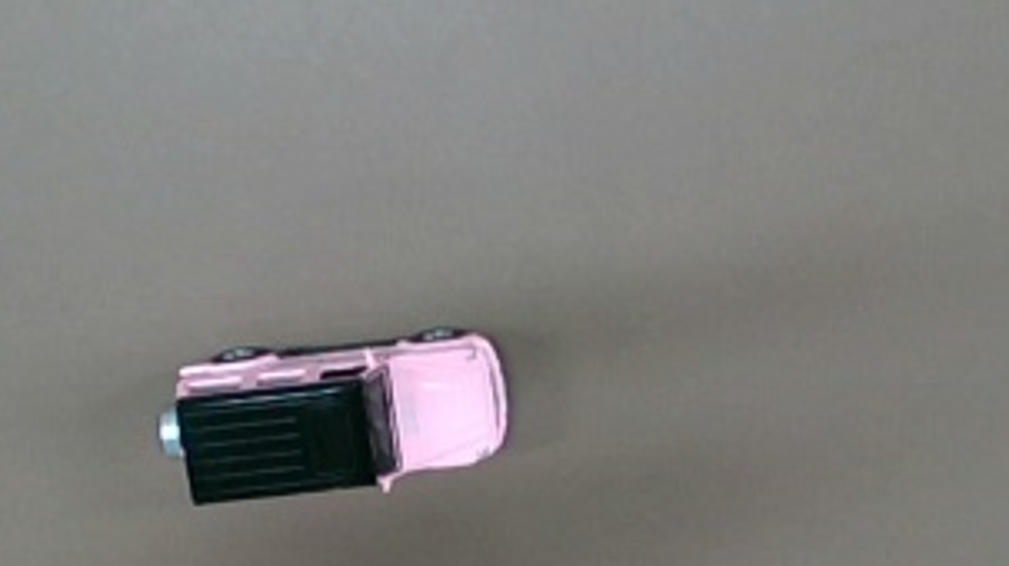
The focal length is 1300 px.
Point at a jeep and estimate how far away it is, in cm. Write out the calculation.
Location: (337, 421)
Endpoints: (160, 434), (508, 399)
Span in pixels = √((508 − 160)² + (434 − 399)²) = 350 px
Physical span ≈ 13.4 cm
Distance = focal length × physical span ÷ span in pixels = 1300 × 13.4 ÷ 350 = 49.8 cm
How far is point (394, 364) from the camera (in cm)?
49.9
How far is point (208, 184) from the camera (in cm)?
50.8
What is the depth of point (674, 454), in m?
0.540
